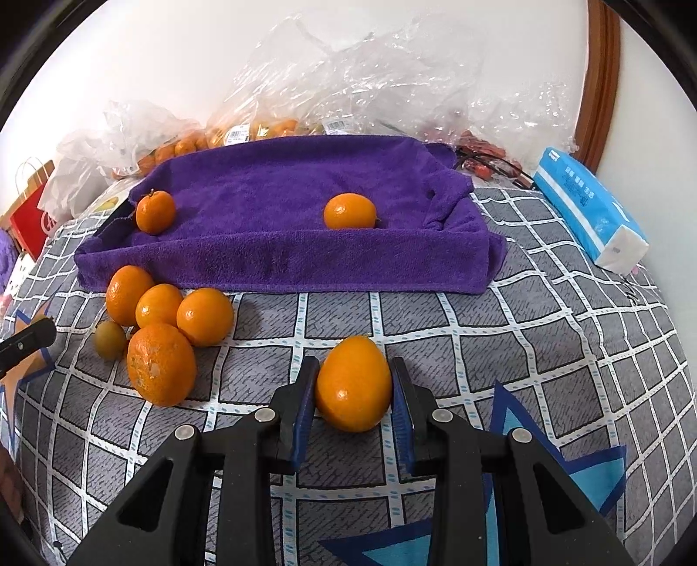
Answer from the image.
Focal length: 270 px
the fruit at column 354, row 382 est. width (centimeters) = 3.1
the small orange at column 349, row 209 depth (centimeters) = 17.2
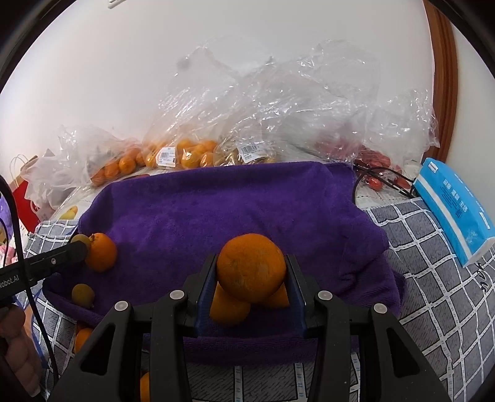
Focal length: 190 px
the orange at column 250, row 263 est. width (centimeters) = 3.8
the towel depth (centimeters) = 21.3
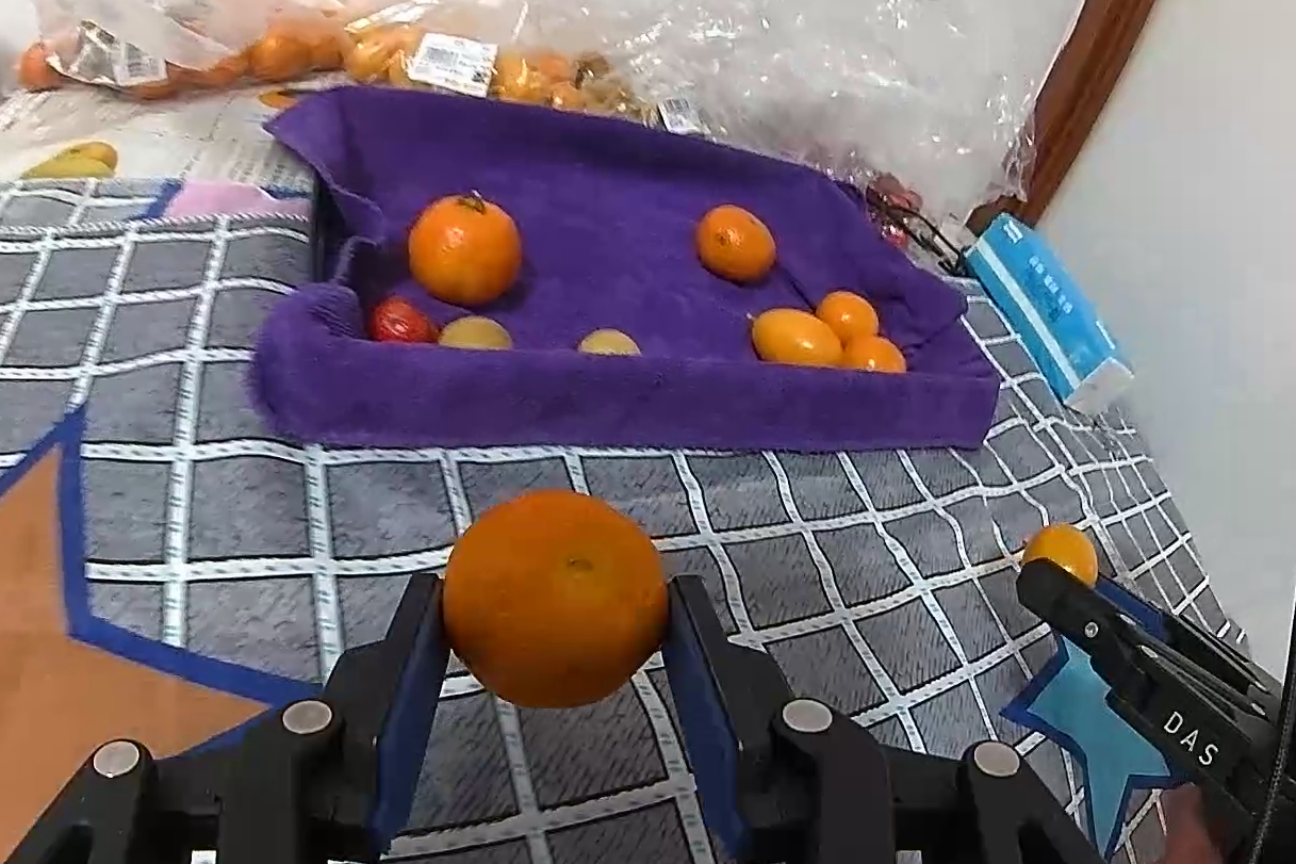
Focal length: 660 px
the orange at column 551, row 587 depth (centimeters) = 10.2
